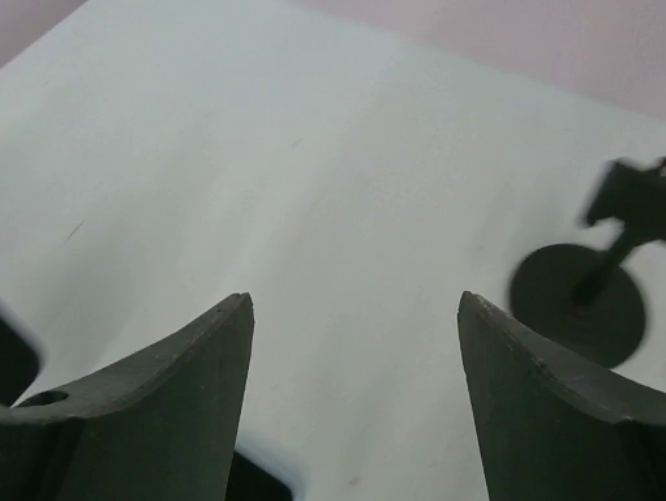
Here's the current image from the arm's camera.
How much farther than point x=581, y=467 is point x=402, y=472 from the camera in inches? Leave out the unit.
=> 11.6
How much farther than point x=554, y=380 is point x=338, y=424 from the camera in inches? Leave out the unit.
=> 11.8
How much farther than point x=171, y=360 is point x=664, y=137 from the camera in inches? Leave out the unit.
=> 15.8
Depth estimate for point x=541, y=102, please. [inches] Leave out the unit.
=> 21.0
Estimate the distance that separates point x=402, y=472 and point x=541, y=102. [inches] Leave out the unit.
=> 15.8
